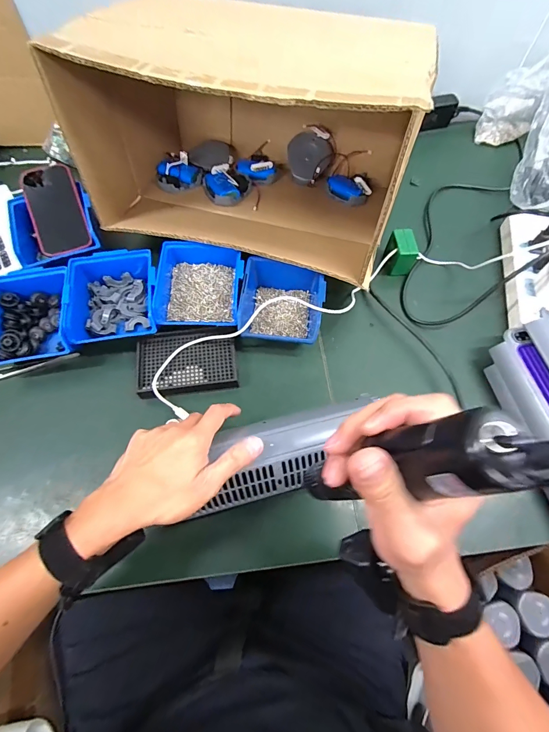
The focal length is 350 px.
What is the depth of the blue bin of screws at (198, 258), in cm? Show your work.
Edge pixels: (155, 276), (243, 276)
Physical size ~ 12.9 cm
Apparent size = 243 - 155 = 88 px
Depth = focal length * physical size / apparent size = 350 * 12.9 / 88 = 51.3 cm
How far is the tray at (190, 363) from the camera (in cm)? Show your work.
Edge pixels: (136, 367), (235, 355)
Physical size ~ 13.8 cm
Apparent size = sqrt((235 - 136)**2 + (367 - 355)**2) = 100 px
Depth = focal length * physical size / apparent size = 350 * 13.8 / 100 = 48.3 cm
